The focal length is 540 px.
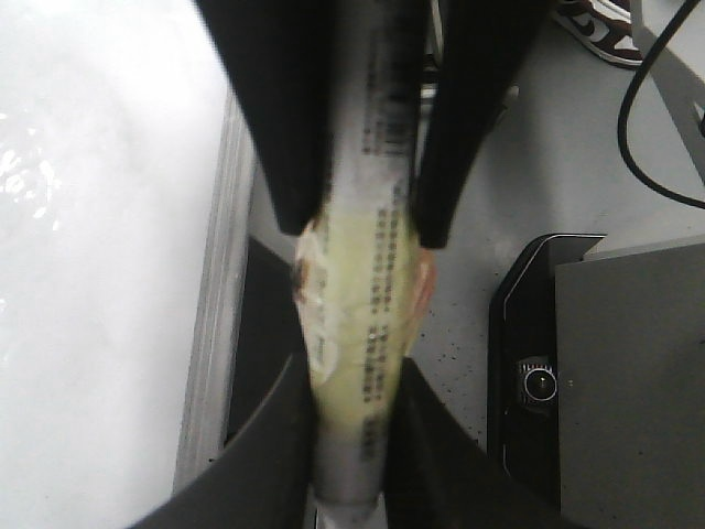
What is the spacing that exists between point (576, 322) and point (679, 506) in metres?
0.283

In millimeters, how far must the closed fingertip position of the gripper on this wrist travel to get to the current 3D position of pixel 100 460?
152

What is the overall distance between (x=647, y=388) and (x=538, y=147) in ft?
2.124

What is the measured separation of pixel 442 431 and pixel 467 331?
0.990m

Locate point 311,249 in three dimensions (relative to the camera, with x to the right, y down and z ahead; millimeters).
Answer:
(-7, 1, 95)

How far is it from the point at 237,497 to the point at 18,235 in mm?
187

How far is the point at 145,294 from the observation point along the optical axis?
239 mm

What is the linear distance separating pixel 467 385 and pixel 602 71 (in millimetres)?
709

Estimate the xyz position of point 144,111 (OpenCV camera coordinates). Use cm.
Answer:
(-9.6, -6.0, 25.1)

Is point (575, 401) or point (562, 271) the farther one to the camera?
point (562, 271)

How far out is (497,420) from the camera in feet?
2.996

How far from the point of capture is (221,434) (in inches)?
9.80

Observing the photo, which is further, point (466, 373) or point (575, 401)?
point (466, 373)

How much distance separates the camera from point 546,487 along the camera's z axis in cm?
80.8

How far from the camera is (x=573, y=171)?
3.616 feet

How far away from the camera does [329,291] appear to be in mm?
94

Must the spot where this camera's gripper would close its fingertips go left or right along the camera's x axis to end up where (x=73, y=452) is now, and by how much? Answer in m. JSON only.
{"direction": "left", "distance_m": 0.108}

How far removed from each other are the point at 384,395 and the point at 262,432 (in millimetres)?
25

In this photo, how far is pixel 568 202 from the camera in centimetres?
108.7

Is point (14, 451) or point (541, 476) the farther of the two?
point (541, 476)

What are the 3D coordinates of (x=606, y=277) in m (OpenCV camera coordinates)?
(0.317, 0.043, 0.686)

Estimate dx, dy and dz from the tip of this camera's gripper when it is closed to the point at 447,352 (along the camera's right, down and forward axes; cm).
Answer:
(18.0, 17.6, 92.0)

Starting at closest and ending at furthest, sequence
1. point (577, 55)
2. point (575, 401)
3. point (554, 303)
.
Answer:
point (575, 401)
point (554, 303)
point (577, 55)

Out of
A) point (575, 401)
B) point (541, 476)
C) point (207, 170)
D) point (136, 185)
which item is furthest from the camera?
point (541, 476)

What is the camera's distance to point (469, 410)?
1003mm

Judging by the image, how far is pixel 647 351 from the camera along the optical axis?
1.930ft

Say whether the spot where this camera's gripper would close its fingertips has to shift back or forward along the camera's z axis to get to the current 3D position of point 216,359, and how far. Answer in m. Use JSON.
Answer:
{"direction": "forward", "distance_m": 0.136}
